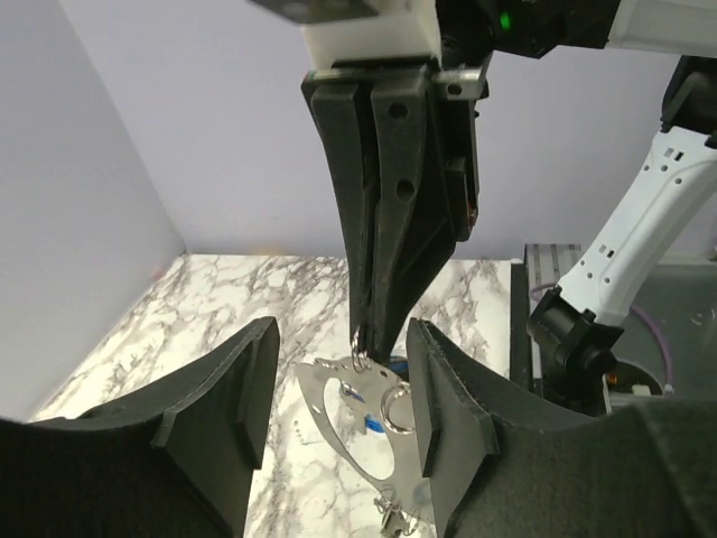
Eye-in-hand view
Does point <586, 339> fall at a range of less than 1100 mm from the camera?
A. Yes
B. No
A. Yes
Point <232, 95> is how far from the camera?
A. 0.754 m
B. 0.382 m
A. 0.754 m
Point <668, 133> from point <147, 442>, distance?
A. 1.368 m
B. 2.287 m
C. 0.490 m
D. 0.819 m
C. 0.490 m
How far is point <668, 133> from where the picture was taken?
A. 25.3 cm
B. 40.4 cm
B. 40.4 cm
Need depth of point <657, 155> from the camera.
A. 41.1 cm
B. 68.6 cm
A. 41.1 cm
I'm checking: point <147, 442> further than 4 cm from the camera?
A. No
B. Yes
B. Yes
